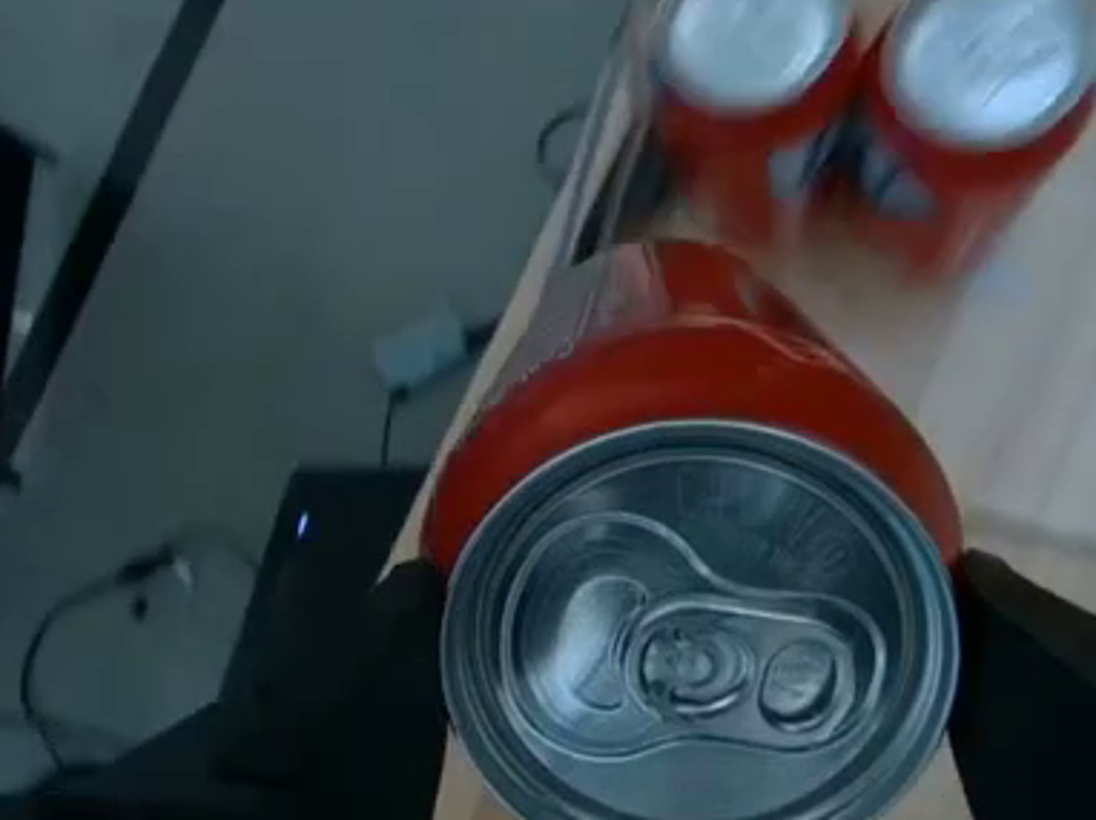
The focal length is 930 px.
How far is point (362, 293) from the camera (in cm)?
135.7
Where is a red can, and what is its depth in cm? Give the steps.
Pixel: (985, 55)
Edge pixels: (878, 37), (1046, 171)
Size in pixels = sqrt((1046 - 878)**2 + (171 - 37)**2) = 215 px
Actual size ~ 5.9 cm
Depth = focal length * actual size / size in pixels = 930 * 5.9 / 215 = 25.5 cm
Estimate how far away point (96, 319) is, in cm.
146.5
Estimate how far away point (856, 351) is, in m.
0.369
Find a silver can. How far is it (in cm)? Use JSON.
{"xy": [698, 640], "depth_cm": 9.3}
